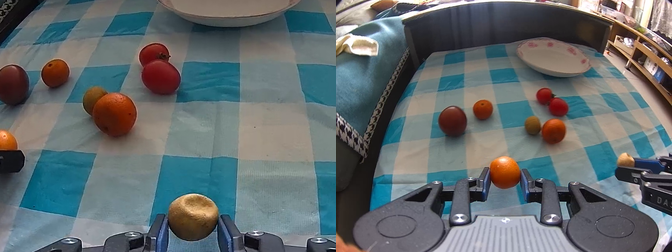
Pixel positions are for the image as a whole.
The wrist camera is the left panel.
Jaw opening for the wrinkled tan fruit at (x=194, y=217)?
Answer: 23 mm.
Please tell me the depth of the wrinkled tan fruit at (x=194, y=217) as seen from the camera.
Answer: 128 mm.
